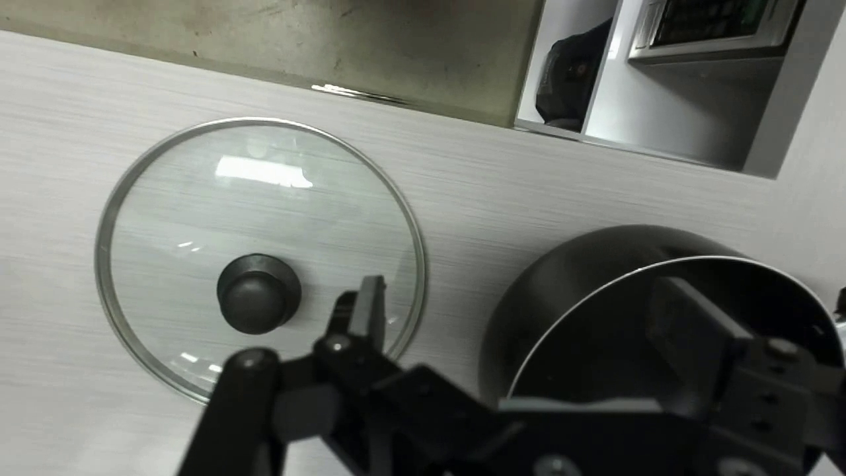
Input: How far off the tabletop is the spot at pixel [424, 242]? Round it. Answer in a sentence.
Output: The spot at pixel [424, 242] is 0 inches above the tabletop.
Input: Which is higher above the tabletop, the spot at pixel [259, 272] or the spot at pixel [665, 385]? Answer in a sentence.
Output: The one that's higher is the spot at pixel [259, 272].
